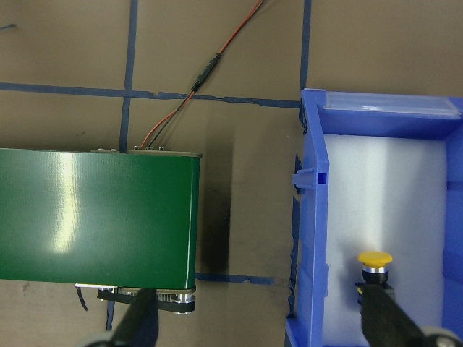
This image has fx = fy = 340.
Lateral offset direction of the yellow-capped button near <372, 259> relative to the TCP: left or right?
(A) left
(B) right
B
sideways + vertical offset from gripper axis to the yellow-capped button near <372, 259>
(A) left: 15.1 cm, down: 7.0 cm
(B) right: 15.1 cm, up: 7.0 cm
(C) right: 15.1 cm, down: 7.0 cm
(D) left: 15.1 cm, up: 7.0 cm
C
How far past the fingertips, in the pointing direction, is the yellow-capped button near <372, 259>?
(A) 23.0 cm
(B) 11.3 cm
A
